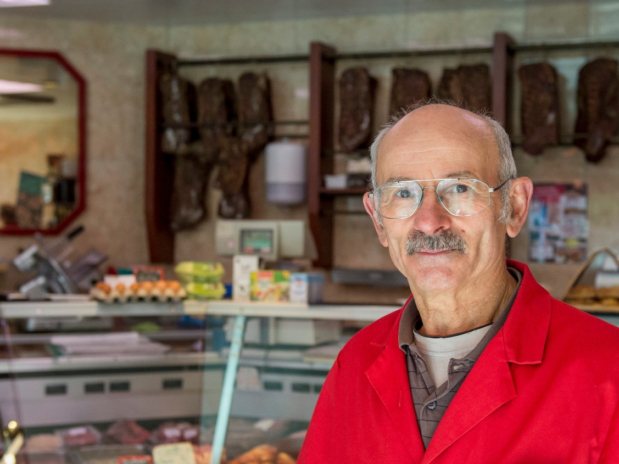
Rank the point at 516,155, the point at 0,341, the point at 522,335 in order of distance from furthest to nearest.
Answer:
the point at 516,155
the point at 0,341
the point at 522,335

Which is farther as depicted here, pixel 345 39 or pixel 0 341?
pixel 345 39

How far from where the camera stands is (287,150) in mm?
6082

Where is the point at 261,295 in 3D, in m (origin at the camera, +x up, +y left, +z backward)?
(-0.26, 0.19, -3.42)

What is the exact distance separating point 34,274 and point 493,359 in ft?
16.6

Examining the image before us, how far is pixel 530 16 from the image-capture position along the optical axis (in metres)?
5.76

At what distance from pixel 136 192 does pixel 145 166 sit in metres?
0.28

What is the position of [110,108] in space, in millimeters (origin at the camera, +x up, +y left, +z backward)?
(951, 1538, -6612)

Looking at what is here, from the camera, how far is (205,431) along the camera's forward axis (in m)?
3.24

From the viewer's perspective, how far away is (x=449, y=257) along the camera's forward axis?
136 cm

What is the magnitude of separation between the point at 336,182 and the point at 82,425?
3131 millimetres

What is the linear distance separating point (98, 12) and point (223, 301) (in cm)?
371

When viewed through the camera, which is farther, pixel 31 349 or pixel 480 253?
pixel 31 349

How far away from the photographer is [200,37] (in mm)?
6702

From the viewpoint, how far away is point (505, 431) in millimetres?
1214

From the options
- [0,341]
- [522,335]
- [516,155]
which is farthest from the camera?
[516,155]

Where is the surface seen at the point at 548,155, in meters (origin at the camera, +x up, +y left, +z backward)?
(0.52, -1.63, -5.74)

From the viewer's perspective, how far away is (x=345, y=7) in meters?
6.08

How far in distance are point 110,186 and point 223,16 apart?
5.15 ft

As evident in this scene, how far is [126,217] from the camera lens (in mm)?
6673

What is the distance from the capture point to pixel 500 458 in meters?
1.20

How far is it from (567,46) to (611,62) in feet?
1.16
